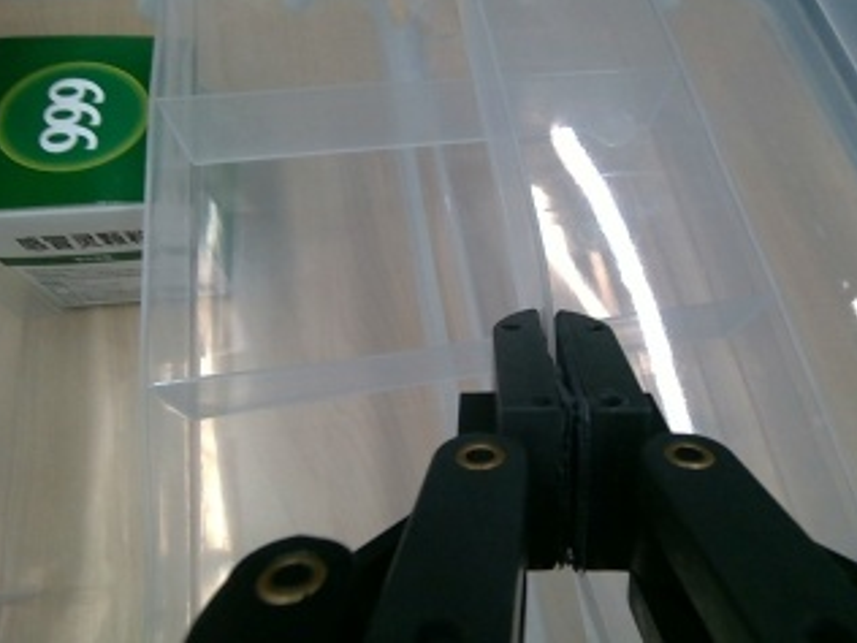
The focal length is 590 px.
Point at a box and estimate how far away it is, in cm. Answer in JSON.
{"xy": [44, 191], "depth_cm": 20.9}
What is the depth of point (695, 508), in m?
0.060
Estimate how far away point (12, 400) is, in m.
0.256
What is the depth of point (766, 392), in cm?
29.5
